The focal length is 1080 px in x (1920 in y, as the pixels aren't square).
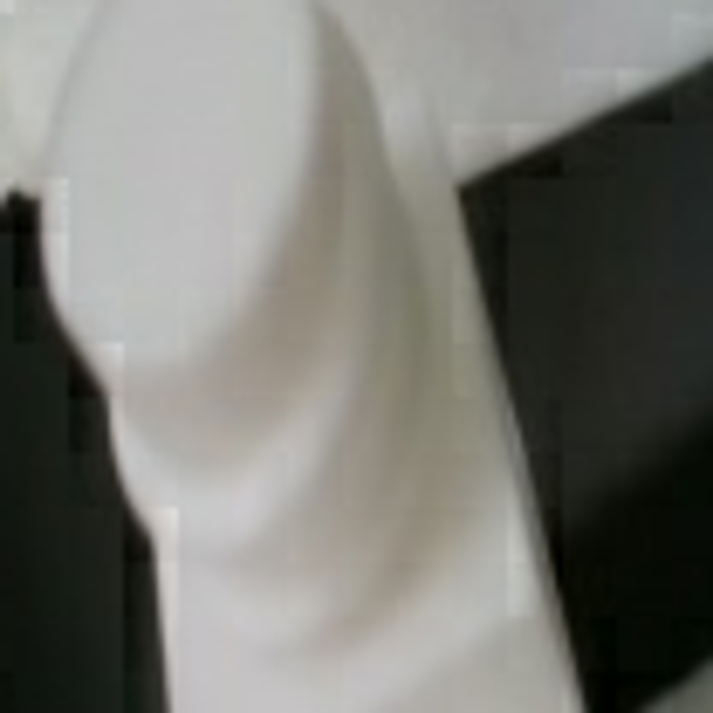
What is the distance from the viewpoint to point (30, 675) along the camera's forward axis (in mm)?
149

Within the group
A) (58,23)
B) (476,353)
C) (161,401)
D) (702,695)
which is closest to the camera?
(161,401)

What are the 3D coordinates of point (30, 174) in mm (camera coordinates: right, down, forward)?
(-36, -11, 118)

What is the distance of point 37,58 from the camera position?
11.5 centimetres

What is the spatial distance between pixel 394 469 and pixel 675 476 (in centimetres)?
7.4

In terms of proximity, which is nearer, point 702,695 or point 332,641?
point 332,641

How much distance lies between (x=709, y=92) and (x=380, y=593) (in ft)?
0.23

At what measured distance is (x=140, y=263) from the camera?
7.0cm

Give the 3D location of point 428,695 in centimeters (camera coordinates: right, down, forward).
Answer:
(0.6, 1.5, 8.7)

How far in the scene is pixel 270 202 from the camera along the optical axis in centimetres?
6.8

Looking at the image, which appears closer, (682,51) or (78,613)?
(682,51)

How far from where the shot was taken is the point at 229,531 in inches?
2.98

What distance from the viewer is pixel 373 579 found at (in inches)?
3.30

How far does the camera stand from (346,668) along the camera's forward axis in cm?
8.6

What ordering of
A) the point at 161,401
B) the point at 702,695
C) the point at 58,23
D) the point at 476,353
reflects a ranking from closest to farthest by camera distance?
the point at 161,401 < the point at 476,353 < the point at 58,23 < the point at 702,695

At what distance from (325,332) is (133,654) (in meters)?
0.09

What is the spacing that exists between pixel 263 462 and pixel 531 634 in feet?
0.09

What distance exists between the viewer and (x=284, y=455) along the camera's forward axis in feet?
0.24

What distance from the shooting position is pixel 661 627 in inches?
5.81

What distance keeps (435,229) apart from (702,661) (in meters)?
0.07

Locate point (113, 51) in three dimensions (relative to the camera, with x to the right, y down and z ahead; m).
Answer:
(-0.017, -0.012, 0.074)

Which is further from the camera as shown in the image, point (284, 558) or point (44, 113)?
point (44, 113)

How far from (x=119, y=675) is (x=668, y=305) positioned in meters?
0.08
